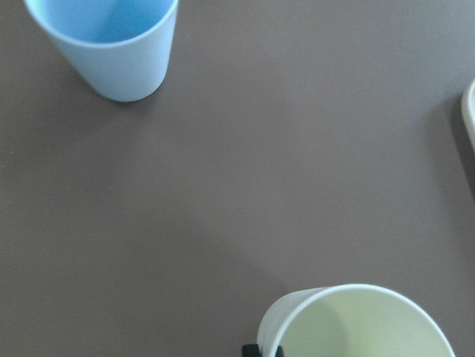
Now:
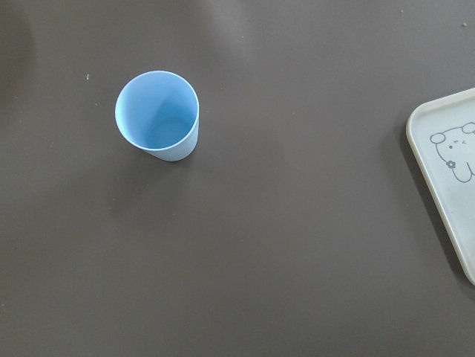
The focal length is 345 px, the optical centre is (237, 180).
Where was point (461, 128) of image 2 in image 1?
out of view
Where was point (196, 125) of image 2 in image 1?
[167, 24]
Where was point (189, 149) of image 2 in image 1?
[151, 79]
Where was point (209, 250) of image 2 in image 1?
[166, 247]
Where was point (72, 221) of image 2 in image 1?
out of view
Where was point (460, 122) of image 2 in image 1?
out of view
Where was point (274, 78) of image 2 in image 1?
[287, 7]
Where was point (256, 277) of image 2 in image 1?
[237, 296]
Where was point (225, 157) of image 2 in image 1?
[206, 107]
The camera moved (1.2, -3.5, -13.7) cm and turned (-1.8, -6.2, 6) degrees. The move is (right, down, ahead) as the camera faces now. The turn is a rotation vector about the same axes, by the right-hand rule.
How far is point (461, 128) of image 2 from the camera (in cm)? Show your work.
In image 1: out of view, so can't triangulate
Estimated depth ≈ 40.1 cm
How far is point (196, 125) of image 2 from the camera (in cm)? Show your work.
In image 1: (167, 24)
Lens distortion: small
With the camera's turn undone = (167, 24) rotated by (1.8, 6.2, -6) degrees = (188, 20)
Shift in y = 20 − 125 = -105 px
Pixels from centre = 20 − 180 = -160 px
Depth = (focal length × move down − pixels from centre × move ahead) / shift = (345 × (-3.5) − (-160) × (-13.7)) / (-105) = (-1207.5 − 2192) / (-105) = -3399.5 / (-105) = 32.4 cm
